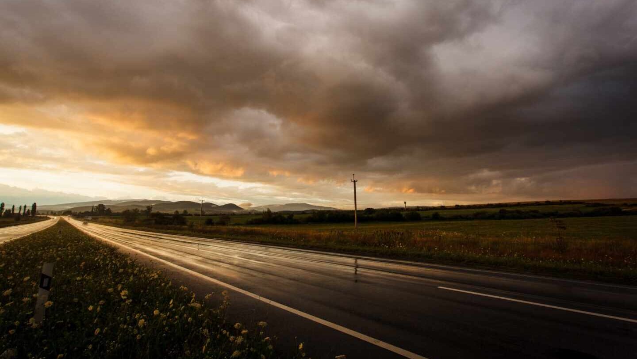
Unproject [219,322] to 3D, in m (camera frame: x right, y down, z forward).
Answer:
(-1.83, 2.65, 5.33)

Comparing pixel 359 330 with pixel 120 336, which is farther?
pixel 359 330

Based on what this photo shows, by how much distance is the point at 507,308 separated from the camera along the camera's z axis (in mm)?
6621

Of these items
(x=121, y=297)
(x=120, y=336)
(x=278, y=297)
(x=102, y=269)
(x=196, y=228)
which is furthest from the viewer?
(x=196, y=228)

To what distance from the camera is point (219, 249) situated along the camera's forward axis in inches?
808

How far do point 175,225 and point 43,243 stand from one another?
191 ft

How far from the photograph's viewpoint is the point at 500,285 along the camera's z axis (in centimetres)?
913

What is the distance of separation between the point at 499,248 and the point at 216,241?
948 inches

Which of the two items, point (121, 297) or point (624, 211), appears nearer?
point (121, 297)

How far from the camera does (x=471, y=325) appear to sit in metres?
5.55

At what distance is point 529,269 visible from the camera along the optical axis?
487 inches

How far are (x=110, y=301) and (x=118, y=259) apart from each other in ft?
20.3

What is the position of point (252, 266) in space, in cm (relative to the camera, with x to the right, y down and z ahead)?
(-290, 384, 1270)

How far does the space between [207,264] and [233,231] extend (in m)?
29.6

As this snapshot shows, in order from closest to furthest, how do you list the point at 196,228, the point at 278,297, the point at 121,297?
the point at 121,297 < the point at 278,297 < the point at 196,228

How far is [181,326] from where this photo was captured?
464 cm

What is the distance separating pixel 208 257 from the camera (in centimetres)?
1576

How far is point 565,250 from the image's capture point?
15773 mm

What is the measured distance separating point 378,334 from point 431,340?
2.90ft

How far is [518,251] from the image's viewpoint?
53.8 feet

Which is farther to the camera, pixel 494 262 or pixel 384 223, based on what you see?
pixel 384 223

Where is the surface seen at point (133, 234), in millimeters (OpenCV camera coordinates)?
(-27164, 8016, 42156)

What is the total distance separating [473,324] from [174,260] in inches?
537
